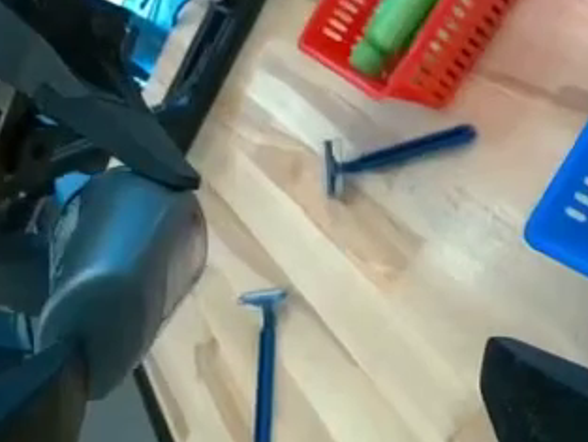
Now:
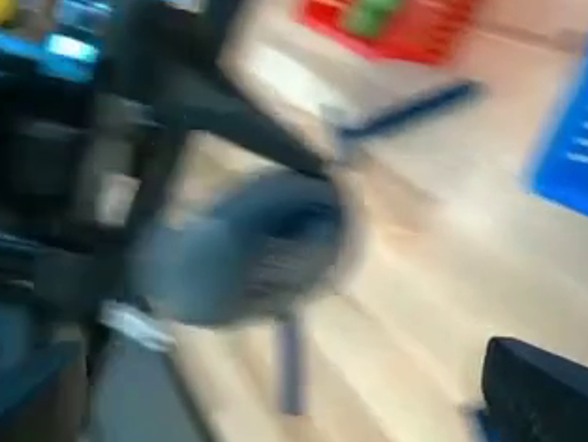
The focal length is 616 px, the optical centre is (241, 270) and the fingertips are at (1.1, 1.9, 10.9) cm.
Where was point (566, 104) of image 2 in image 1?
[564, 158]
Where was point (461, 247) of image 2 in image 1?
[443, 289]
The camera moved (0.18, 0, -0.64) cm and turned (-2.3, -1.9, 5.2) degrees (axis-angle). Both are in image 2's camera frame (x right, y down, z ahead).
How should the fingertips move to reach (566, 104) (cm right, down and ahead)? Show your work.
Match in image 1: (564, 158)
Lens distortion: small, but there's too little parallax to triangulate reliably
Estimated depth ≈ 24.4 cm
Right of the camera = (x - centre x) × depth / focal length = (566 - 241) × 24.4 / 616 = 12.9 cm
Down from the camera = (y - centre y) × depth / focal length = (104 - 270) × 24.4 / 616 = -6.6 cm
Offset = (right, down, depth) - fingertips = (12.9, -6.6, 24.4) - (1.1, 1.9, 10.9) = (11.8, -8.5, 13.5) cm
Between the fingers? no
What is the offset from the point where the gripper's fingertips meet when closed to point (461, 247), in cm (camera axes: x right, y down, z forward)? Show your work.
Match in image 1: (443, 289)
Lens distortion: small
With the camera's turn undone = (443, 289) rotated by (2.3, 1.9, -5.2) degrees = (466, 245)
Parallax in x = 466 - 461 = 5 px, too small to triangulate
Estimated depth ≈ 34.9 cm
Right of the camera = (x - centre x) × depth / focal length = (461 - 241) × 34.9 / 616 = 12.5 cm
Down from the camera = (y - centre y) × depth / focal length = (247 - 270) × 34.9 / 616 = -1.3 cm
Offset = (right, down, depth) - fingertips = (12.5, -1.3, 34.9) - (1.1, 1.9, 10.9) = (11.4, -3.2, 24.0) cm
Between the fingers? no
